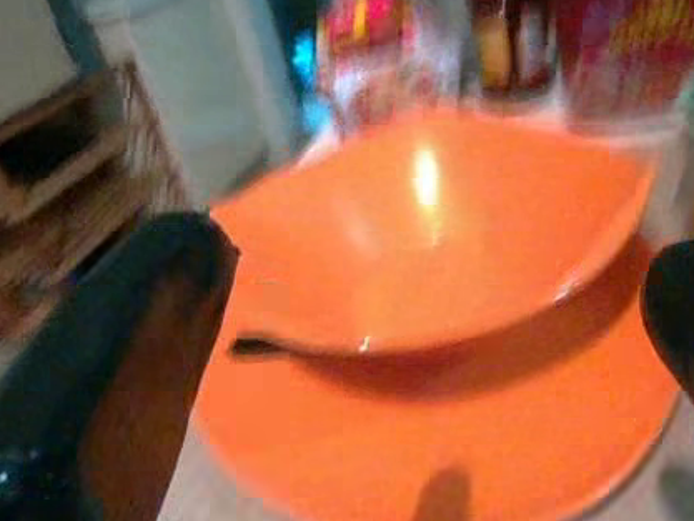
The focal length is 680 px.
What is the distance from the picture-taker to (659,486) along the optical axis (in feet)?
0.70

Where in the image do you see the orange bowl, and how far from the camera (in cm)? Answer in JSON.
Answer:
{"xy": [430, 230], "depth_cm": 34.5}

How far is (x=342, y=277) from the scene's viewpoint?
32.8 cm

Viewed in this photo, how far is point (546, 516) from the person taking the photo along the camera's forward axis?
0.20m

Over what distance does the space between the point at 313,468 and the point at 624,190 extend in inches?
6.22

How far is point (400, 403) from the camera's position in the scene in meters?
0.27

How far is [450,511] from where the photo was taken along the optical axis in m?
0.22

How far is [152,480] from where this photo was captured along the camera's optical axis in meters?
0.08

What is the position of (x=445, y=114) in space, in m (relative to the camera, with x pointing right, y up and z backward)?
(0.053, 0.079, -0.357)

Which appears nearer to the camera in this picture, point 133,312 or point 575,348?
point 133,312

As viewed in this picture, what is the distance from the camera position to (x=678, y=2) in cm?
38.4

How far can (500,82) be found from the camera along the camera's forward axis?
49.6 cm

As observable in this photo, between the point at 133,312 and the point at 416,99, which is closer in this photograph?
the point at 133,312

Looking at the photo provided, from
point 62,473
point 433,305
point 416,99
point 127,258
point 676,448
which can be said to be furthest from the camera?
point 416,99

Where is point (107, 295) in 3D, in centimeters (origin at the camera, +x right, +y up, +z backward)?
(-2.6, -0.4, -7.8)

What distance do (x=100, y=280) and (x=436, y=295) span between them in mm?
241

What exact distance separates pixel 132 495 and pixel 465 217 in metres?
0.28

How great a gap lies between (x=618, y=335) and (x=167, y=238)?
215mm
